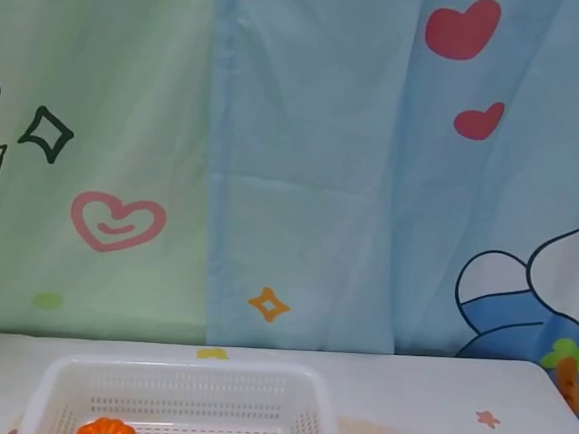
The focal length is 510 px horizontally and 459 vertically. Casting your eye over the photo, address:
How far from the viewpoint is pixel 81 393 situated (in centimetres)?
60.7

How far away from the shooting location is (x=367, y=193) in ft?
2.02

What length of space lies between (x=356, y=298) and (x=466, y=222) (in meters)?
0.19

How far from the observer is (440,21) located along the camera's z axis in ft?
1.80

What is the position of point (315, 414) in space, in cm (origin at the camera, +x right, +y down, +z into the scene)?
(3.1, 26.6, 59.6)

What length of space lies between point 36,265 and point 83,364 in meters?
0.19

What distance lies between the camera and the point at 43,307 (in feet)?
2.42

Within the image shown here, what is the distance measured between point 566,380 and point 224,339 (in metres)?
0.54

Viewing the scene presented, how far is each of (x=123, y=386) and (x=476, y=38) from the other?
0.61 m

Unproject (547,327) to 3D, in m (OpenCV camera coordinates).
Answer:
(0.405, 0.198, 0.832)

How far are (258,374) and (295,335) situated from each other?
165 mm

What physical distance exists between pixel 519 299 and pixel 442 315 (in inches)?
4.61

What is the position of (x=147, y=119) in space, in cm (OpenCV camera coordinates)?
(-16.7, -12.6, 59.1)

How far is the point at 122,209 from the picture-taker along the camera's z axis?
0.65 meters

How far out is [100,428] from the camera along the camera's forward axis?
0.56 metres

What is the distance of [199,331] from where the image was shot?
2.580 feet

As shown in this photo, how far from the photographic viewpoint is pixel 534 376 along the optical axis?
0.85 m

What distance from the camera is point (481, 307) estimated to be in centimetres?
82.8
